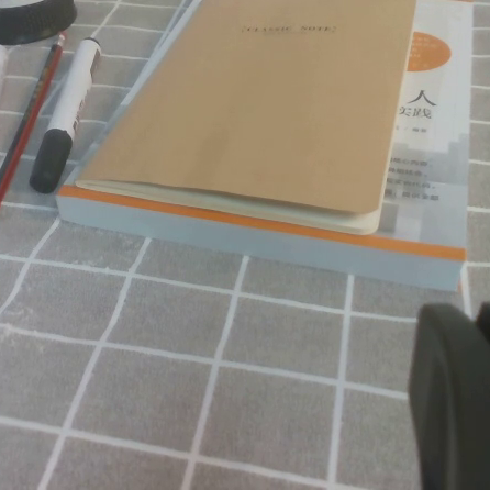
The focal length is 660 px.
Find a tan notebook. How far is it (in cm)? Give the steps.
Pixel: (266, 111)
Edge pixels: (151, 77), (395, 117)
Apparent size = sqrt((395 - 151)**2 + (117 - 77)**2) = 247 px
Physical size ~ 13.5 cm
Distance = focal length * physical size / apparent size = 660 * 13.5 / 247 = 36.1 cm
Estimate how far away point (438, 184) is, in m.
0.31
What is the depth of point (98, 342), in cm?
26.9
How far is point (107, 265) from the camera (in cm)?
30.0
